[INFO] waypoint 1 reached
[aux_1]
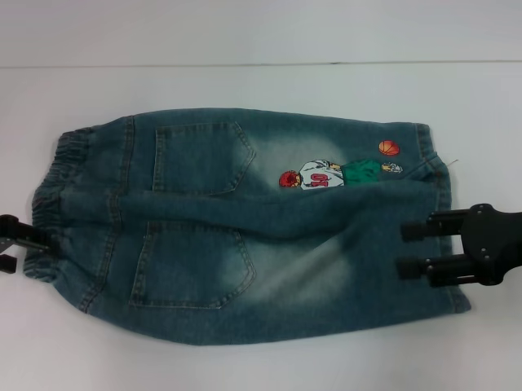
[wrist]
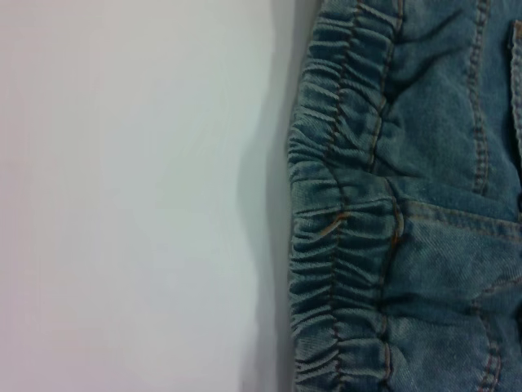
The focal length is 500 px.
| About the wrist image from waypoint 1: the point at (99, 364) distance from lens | 16.7 cm |
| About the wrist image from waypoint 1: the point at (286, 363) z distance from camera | 20.0 cm |
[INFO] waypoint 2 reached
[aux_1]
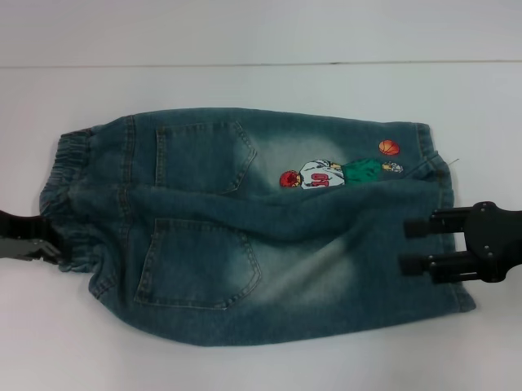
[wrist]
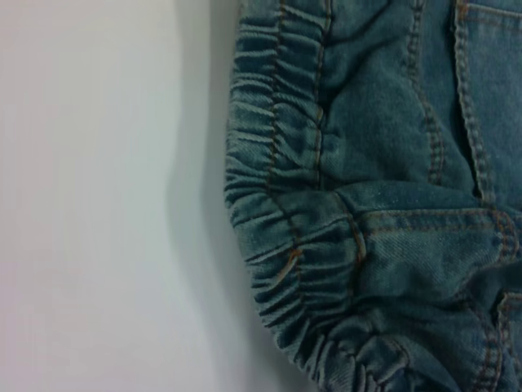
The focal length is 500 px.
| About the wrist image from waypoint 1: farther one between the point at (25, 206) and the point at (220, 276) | the point at (220, 276) |
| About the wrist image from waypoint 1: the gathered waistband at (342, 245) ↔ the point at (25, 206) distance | 12.1 cm |
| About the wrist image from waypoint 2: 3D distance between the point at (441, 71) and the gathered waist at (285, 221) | 12.1 cm |
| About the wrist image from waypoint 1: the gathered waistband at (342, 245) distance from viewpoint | 20.7 cm |
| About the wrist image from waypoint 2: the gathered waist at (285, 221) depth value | 19.7 cm |
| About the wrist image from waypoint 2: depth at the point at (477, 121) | 25.8 cm |
